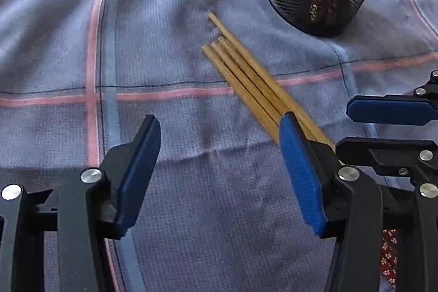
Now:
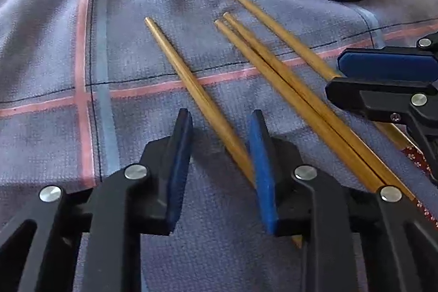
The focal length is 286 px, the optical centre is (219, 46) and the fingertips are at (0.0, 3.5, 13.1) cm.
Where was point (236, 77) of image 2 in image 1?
[224, 93]
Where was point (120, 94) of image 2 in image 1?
[126, 98]
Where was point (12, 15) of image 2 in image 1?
[25, 15]
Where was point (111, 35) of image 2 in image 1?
[119, 45]
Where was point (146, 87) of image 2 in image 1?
[148, 94]
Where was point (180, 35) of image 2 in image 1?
[180, 52]
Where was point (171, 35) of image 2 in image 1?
[172, 51]
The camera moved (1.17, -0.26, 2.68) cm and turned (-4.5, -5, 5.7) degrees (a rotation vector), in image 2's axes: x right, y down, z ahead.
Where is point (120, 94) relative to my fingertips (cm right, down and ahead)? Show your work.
In image 1: (126, 98)
Lens distortion: small
Corrected for the turn = (126, 98) rotated by (4.5, 5, -5.7) degrees = (158, 82)
Parallax in x = 158 - 120 = 38 px
Pixels from centre = 158 - 219 = -61 px
Depth = (focal length · move right - pixels from centre · move ahead) / parallax = (286 · 1.17 - (-61) · 2.68) / 38 = (334.62 - (-163.48)) / 38 = 498.1 / 38 = 13.1 cm
Right of the camera ≈ -4.8 cm
Down from the camera ≈ 2.3 cm
From the fingertips = (right, down, depth) - fingertips = (-4.8, 2.3, 13.1) - (0.0, 3.5, 13.1) = (-4.8, -1.2, 0.0) cm
Between the fingers? maybe
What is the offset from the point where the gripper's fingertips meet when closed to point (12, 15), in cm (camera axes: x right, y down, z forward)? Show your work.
In image 1: (25, 15)
Lens distortion: too large to triangulate
Depth ≈ 15.2 cm
Right of the camera ≈ -13.7 cm
Down from the camera ≈ -2.0 cm
From the fingertips = (right, down, depth) - fingertips = (-13.7, -2.0, 15.2) - (0.0, 3.5, 13.1) = (-13.7, -5.5, 2.1) cm
Between the fingers? no
